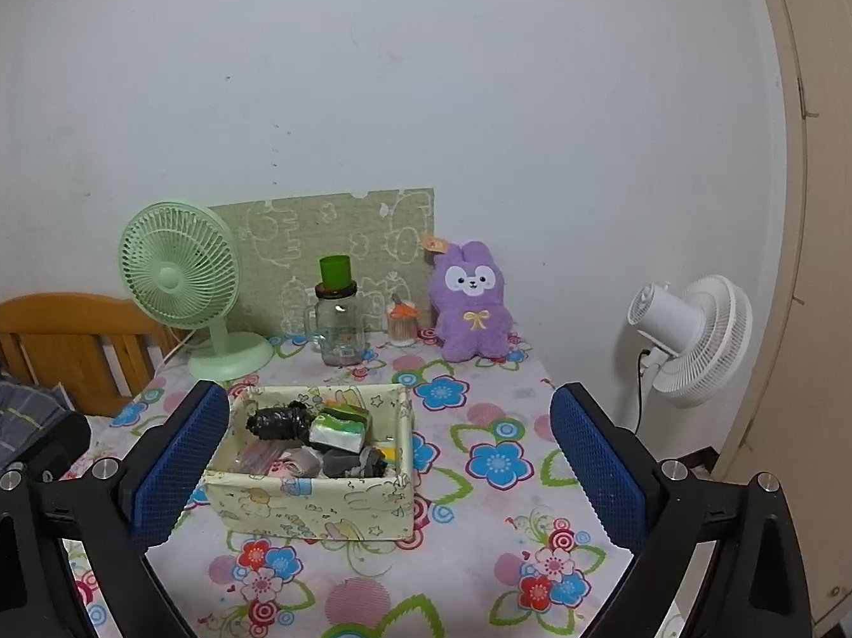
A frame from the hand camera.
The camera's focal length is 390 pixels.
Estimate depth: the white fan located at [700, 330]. Around 0.584 m.
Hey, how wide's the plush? My estimate is 0.123 m.
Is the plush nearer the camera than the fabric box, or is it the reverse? It's the fabric box.
